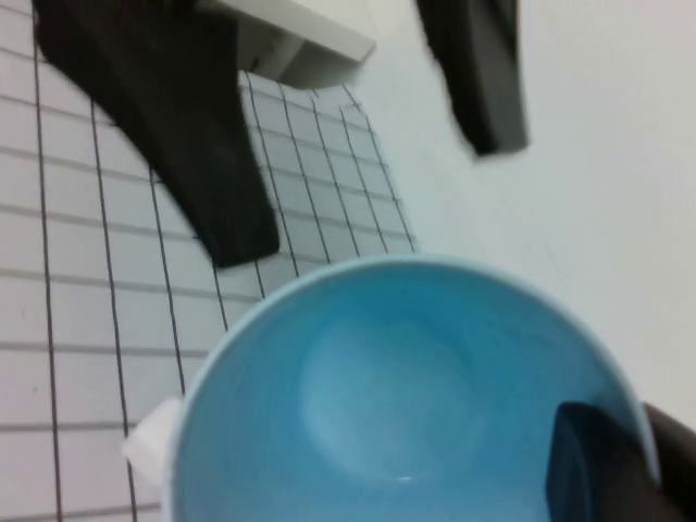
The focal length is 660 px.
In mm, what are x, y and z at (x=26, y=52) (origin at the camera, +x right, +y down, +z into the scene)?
(-224, -155, 473)

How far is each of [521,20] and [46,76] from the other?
1.264 feet

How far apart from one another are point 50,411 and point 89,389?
2.5 cm

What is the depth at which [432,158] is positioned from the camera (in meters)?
0.638

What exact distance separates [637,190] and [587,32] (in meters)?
0.137

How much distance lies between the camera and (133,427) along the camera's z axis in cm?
37.4

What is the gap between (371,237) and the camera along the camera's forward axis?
1.975 ft

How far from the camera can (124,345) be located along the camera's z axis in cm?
39.8

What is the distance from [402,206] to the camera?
661 millimetres

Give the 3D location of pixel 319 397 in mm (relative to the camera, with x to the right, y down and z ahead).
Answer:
(-5, 30, 152)

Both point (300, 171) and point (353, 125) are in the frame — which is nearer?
point (300, 171)

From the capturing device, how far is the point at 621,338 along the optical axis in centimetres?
48.2

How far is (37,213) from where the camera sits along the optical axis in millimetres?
411

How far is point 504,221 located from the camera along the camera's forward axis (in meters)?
0.569

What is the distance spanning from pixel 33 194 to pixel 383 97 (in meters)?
0.394

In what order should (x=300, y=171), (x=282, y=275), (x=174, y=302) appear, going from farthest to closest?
(x=300, y=171) → (x=282, y=275) → (x=174, y=302)

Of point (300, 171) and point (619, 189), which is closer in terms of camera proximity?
point (619, 189)

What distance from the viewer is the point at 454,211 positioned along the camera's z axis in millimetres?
613

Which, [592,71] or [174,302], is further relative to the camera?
[592,71]

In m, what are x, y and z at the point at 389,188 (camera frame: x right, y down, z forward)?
(0.050, -0.081, 0.662)

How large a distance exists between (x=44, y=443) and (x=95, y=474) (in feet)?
0.101

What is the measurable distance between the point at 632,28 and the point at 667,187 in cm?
12.5

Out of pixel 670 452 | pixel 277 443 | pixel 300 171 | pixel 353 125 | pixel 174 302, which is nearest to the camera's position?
pixel 670 452
